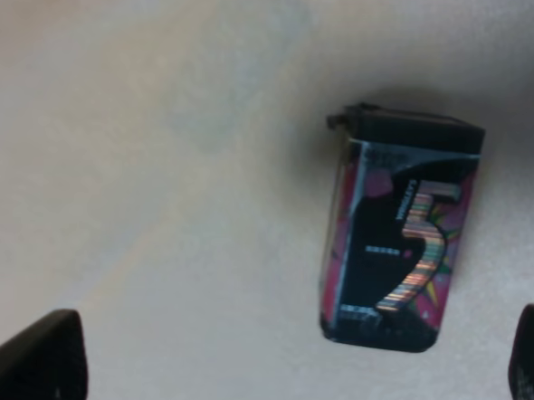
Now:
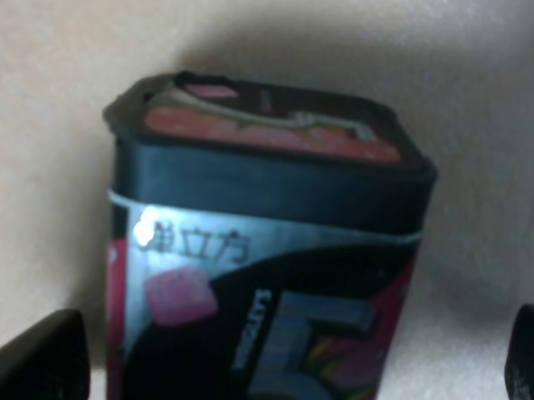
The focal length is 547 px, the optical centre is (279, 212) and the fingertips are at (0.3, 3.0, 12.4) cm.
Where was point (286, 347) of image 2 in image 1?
[421, 208]
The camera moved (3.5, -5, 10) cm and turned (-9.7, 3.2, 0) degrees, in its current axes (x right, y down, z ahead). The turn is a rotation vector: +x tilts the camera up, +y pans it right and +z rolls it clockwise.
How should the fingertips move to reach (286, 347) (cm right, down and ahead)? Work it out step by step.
Same point in image 1: (421, 208)
Lens distortion: small
With the camera's turn undone = (421, 208) rotated by (9.7, -3.2, 0) degrees = (391, 115)
Parallax in y = 115 − 347 = -232 px
Pixels from centre = 115 − 212 = -97 px
Depth = (focal length × move down − pixels from centre × move ahead) ÷ parallax = (547 × (-5) − (-97) × 10) ÷ (-232) = (-2735 − (-970)) ÷ (-232) = -1765 ÷ (-232) = 7.6 cm
Right of the camera = (x − centre x) × depth ÷ focal length = (286 − 279) × 7.6 ÷ 547 = 0.1 cm
Down from the camera = (y − centre y) × depth ÷ focal length = (347 − 212) × 7.6 ÷ 547 = 1.9 cm
Offset = (right, down, depth) − fingertips = (0.1, 1.9, 7.6) − (0.3, 3.0, 12.4) = (-0.2, -1.1, -4.8) cm
If I closed now, would that point be between the fingertips? no
